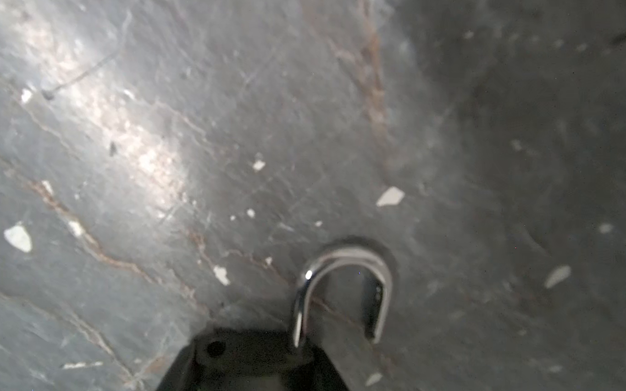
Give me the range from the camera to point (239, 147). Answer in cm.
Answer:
6.9 cm
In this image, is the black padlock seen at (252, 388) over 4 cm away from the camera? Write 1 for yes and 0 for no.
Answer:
1
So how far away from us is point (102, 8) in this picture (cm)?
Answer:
5.4 cm
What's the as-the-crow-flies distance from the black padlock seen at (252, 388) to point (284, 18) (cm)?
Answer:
8.2 cm
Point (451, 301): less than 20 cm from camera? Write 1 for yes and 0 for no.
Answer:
1
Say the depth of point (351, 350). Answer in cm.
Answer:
9.9 cm
